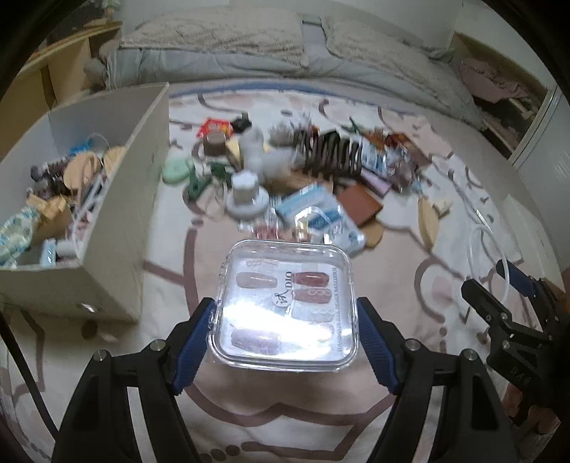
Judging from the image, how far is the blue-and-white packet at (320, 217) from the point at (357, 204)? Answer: 5.1 centimeters
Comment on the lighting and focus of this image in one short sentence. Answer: The light is soft and fairly even, and most of the scene is reasonably clear with slight softness in the fine detail.
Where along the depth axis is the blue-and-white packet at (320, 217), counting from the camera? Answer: 22.7 centimeters
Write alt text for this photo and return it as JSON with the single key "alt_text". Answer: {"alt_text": "A black gripper holds a clear-sided container above a floral-patterned sheet, with a pile of small household items behind it and an open white box of items on the left."}
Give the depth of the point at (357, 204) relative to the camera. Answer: 24.0 centimeters
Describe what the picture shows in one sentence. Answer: Two black gripper fingers hold a transparent container over a bed-like surface covered in a floral sheet, with a heap of assorted small objects beyond it and an open white box of more items to the left.
